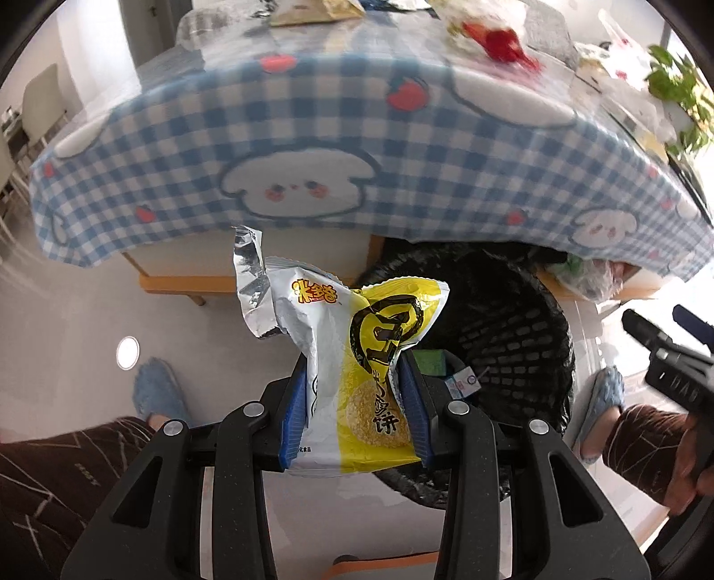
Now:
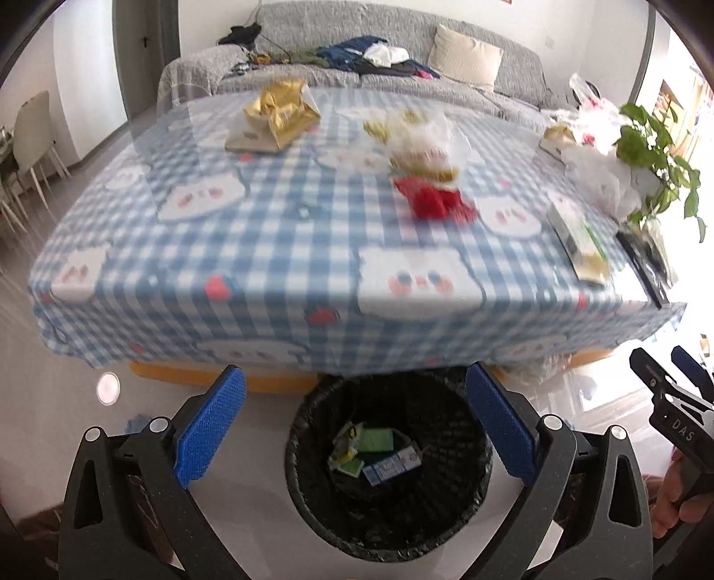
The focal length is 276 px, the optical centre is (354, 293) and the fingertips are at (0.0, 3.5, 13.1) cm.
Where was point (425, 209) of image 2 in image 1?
[496, 49]
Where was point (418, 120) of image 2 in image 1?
out of view
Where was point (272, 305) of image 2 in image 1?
[348, 72]
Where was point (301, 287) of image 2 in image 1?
[387, 57]
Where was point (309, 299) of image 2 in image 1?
[396, 67]
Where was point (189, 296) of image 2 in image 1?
[236, 73]
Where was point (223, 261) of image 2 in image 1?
[283, 51]
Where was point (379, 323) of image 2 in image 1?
[475, 114]
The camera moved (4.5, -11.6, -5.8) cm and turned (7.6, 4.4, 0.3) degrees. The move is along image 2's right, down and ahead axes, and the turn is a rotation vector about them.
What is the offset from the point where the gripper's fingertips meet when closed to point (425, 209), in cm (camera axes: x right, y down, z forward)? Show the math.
In image 1: (496, 49)
Lens distortion: too large to triangulate
Depth ≈ 22.0 cm
Right of the camera ≈ 6.0 cm
Down from the camera ≈ -7.0 cm
Offset = (right, down, depth) − fingertips = (6.0, -7.0, 22.0) − (0.0, 3.5, 13.1) = (6.0, -10.5, 8.9) cm
Would closing now pinch that exact spot? no
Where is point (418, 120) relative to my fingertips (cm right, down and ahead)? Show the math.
In image 1: out of view, so can't triangulate
Depth ≈ 25.0 cm
Right of the camera ≈ 7.0 cm
Down from the camera ≈ -18.7 cm
Offset = (right, down, depth) − fingertips = (7.0, -18.7, 25.0) − (0.0, 3.5, 13.1) = (7.0, -22.2, 11.9) cm
Would closing now pinch that exact spot? no
